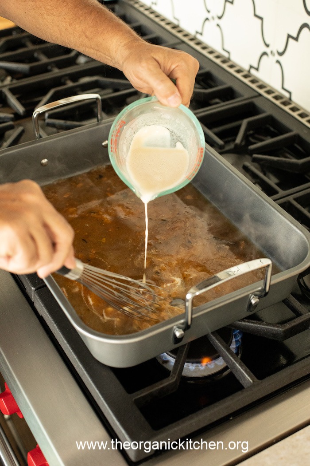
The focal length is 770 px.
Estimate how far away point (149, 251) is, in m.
1.015
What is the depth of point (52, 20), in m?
1.082
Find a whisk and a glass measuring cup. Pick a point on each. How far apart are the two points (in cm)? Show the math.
Whisk: at (118, 290), depth: about 94.8 cm
Glass measuring cup: at (174, 135), depth: about 100.0 cm
Offset in the image plane: about 20.9 cm
Depth offset = 100.0 - 94.8 = 5.2 cm
Distance = sqrt(offset in the image plane^2 + depth offset^2) = sqrt(20.9^2 + 5.2^2) = 21.5 cm
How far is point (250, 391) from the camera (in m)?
0.815
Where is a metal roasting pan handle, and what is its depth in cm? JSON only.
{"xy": [222, 280], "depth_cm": 79.2}
